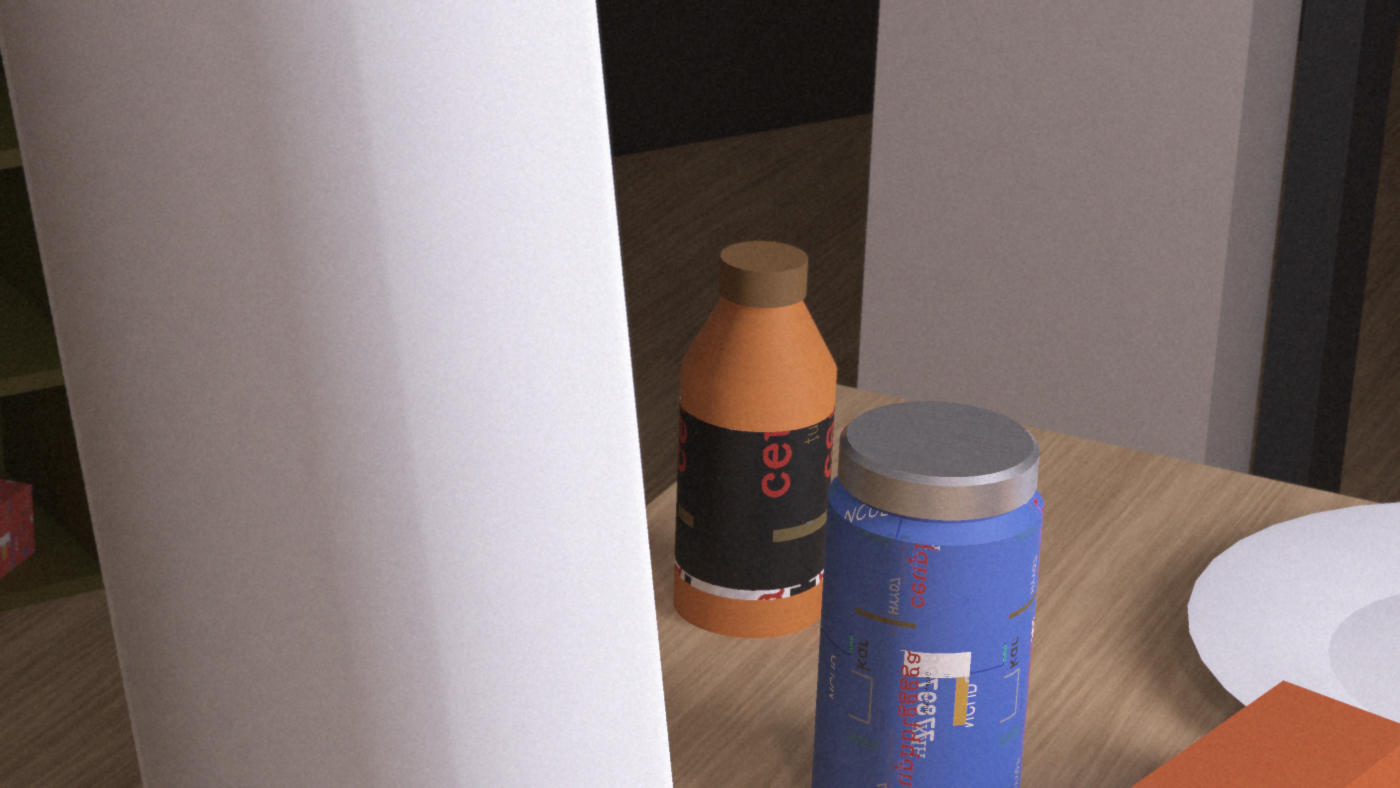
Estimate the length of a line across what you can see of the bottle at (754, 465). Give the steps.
Physical span: about 13.9 cm
Opposite edges: (747, 637), (764, 241)
Span in pixels = sqrt((764 - 747)^2 + (637 - 241)^2) = 396 px
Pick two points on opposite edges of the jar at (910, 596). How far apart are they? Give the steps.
Physical span: about 6.5 cm
Opposite edges: (822, 591), (1035, 603)
Span in pixels = sqrt((1035 - 822)^2 + (603 - 591)^2) = 213 px
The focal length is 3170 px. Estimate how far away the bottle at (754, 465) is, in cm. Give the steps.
Distance from the camera = focal length * physical span / span in pixels = 3170 * 13.9 / 396 = 111.3 cm
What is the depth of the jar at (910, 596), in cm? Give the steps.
Distance from the camera = focal length * physical span / span in pixels = 3170 * 6.5 / 213 = 96.7 cm
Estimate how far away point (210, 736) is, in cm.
43.5
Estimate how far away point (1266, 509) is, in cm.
122.5
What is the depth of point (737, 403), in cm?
107.8
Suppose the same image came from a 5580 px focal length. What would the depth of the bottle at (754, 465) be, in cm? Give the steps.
Distance from the camera = focal length * physical span / span in pixels = 5580 * 13.9 / 396 = 195.9 cm
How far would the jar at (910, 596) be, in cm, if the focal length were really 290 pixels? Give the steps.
Distance from the camera = focal length * physical span / span in pixels = 290 * 6.5 / 213 = 8.8 cm
